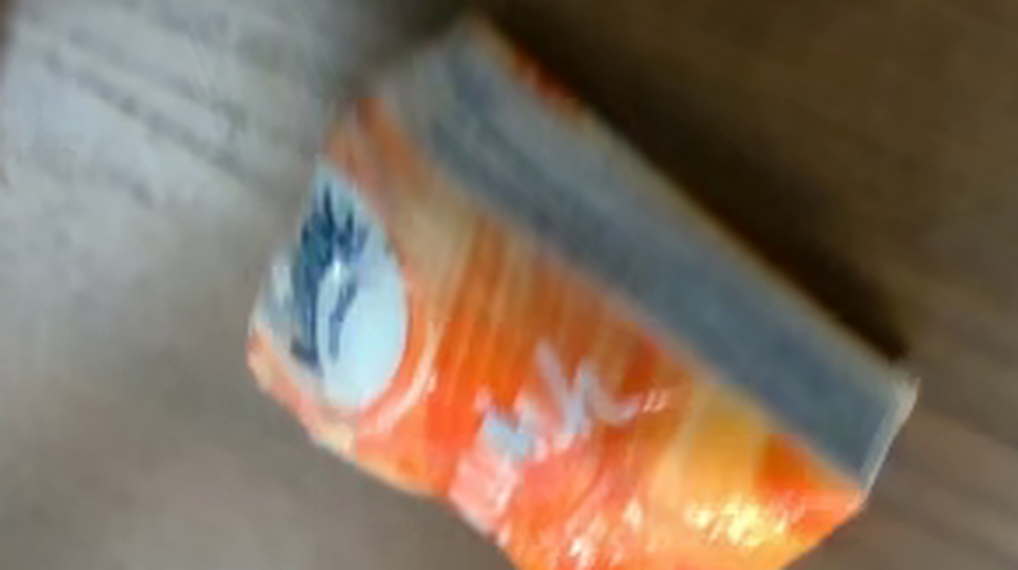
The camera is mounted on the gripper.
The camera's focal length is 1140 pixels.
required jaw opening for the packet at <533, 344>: 4.7 centimetres
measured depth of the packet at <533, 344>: 12.8 centimetres
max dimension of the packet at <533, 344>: 7.1 centimetres
